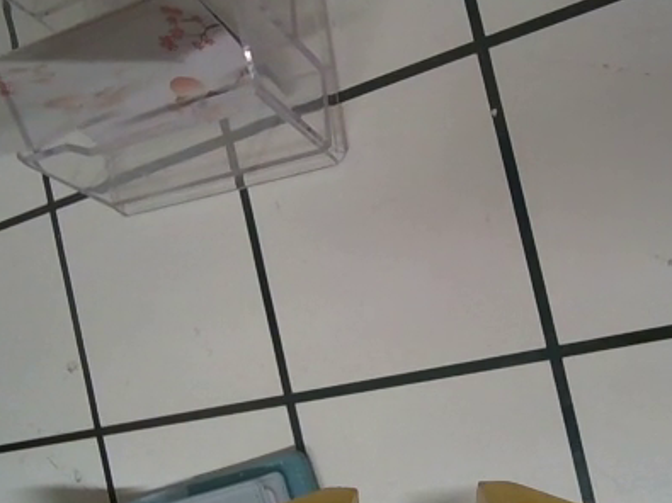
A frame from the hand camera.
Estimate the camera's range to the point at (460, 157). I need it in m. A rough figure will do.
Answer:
0.22 m
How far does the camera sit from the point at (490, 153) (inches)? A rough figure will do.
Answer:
8 in
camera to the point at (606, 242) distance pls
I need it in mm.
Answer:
195 mm
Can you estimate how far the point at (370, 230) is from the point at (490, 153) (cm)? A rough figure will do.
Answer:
5 cm
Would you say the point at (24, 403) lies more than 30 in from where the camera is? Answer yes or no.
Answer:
No
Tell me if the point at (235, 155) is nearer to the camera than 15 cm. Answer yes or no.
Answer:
No
